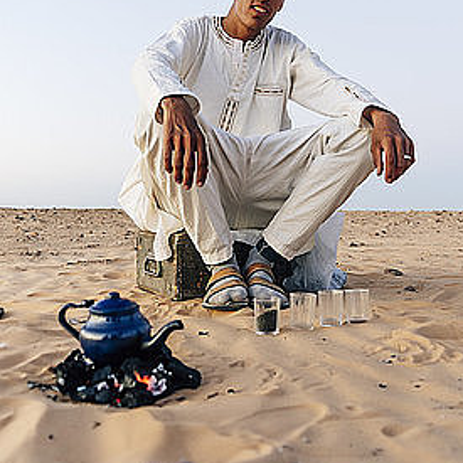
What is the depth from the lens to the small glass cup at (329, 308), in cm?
287.5
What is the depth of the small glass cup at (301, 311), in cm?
280.1
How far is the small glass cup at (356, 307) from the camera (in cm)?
292.0
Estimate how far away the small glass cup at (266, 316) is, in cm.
267.0
